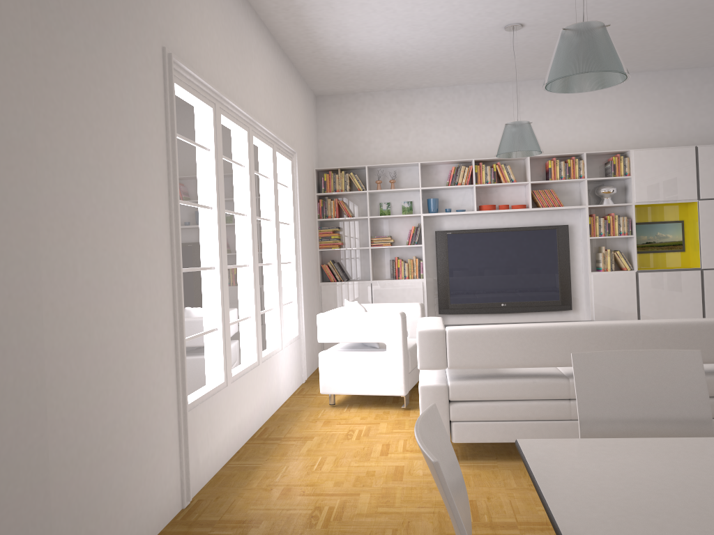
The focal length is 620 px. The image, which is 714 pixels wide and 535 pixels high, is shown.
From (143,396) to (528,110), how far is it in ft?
21.2

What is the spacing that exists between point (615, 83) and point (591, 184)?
4.49 meters

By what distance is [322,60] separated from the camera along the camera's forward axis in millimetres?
6772

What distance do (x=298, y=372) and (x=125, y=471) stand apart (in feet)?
12.0

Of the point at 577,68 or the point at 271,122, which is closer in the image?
the point at 577,68

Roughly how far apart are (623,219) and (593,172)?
2.37 ft

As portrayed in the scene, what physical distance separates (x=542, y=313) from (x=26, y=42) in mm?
6973

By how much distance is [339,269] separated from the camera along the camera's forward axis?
7.90 meters

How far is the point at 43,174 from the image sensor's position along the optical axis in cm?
227

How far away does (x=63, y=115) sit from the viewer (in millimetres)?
2417

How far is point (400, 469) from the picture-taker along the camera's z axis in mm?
3847

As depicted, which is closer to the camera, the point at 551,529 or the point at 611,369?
the point at 611,369

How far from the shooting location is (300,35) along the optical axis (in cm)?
600

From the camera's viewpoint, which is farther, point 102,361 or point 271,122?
point 271,122

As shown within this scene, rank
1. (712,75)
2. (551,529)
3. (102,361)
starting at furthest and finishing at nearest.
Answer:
1. (712,75)
2. (551,529)
3. (102,361)

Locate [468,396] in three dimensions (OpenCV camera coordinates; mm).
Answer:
(703, 900, 3911)

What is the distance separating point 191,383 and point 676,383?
8.55 ft

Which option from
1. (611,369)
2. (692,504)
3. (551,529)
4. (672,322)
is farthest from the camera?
(672,322)

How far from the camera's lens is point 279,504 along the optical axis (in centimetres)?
337

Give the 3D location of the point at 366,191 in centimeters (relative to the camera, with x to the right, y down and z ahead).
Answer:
(12, -80, 782)

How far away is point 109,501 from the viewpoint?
2.63 metres

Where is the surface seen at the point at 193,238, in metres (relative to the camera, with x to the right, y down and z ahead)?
(-1.01, -0.10, 3.84)

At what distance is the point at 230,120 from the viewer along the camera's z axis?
14.9ft
